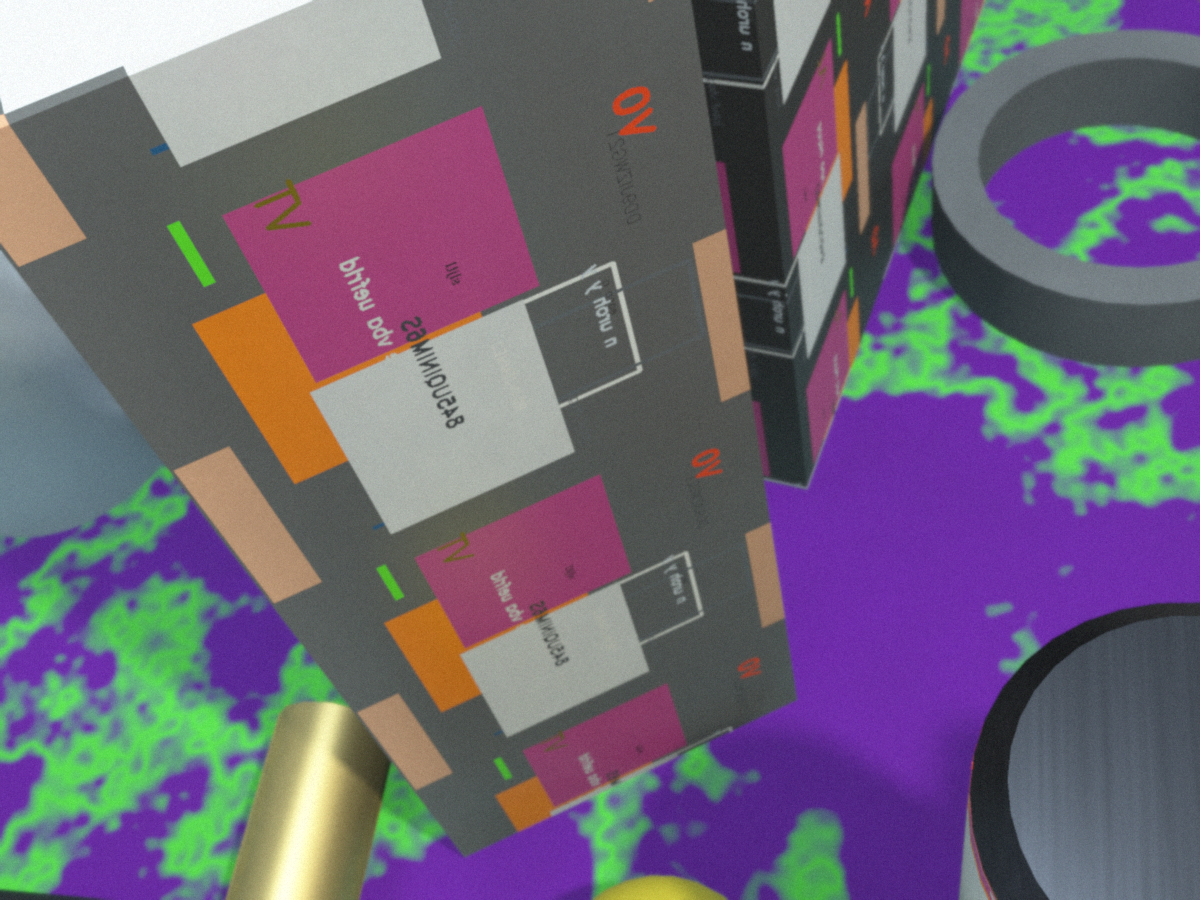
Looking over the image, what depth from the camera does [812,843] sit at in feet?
0.958

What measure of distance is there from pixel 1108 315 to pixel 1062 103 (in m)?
0.085

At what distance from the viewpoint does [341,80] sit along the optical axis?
15.0 centimetres

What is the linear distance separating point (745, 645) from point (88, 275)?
0.164 metres

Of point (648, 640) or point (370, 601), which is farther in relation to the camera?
point (648, 640)

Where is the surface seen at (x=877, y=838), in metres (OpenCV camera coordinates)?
(0.058, 0.081, 0.290)

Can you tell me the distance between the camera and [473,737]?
266 mm

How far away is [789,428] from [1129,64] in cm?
15.1

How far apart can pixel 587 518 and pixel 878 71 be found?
149mm

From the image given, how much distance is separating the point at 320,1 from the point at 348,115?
0.014 m

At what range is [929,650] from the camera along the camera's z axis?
1.025ft

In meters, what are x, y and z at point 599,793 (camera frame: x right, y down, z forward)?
(0.000, 0.076, 0.306)

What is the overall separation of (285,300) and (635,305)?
1.97 inches

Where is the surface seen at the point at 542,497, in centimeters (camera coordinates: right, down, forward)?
(-0.9, 0.7, 21.8)

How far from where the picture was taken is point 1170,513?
1.054 ft

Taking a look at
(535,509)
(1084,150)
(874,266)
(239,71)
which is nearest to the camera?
(239,71)

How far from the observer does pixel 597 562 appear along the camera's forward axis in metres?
0.238

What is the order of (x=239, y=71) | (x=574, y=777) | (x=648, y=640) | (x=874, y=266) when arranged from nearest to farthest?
1. (x=239, y=71)
2. (x=648, y=640)
3. (x=574, y=777)
4. (x=874, y=266)

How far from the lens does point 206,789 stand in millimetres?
325

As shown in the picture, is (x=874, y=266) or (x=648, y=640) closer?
(x=648, y=640)

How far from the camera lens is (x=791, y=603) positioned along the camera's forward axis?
12.81 inches

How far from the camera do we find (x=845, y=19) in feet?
0.924
